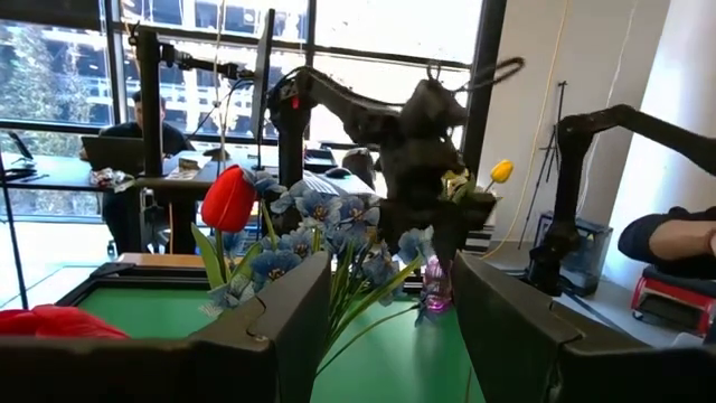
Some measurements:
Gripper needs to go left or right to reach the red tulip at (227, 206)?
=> Looks like left.
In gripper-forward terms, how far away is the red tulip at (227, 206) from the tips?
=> 13.4 centimeters from the fingertips.
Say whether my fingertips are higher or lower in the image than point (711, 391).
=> The fingertips are higher in the image.
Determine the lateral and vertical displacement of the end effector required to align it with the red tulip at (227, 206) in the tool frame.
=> Move the gripper 10.1 centimeters to the left and 3.0 centimeters down.
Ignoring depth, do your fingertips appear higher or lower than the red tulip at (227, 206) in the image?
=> The fingertips are lower in the image.
